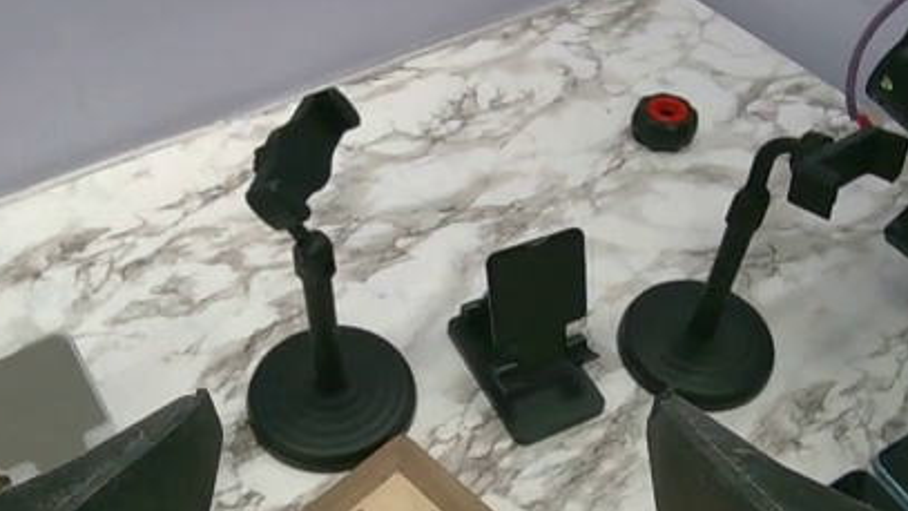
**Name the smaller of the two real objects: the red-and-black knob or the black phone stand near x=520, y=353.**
red-and-black knob

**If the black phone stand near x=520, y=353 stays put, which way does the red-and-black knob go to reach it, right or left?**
left

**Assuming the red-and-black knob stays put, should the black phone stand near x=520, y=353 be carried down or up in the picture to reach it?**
up

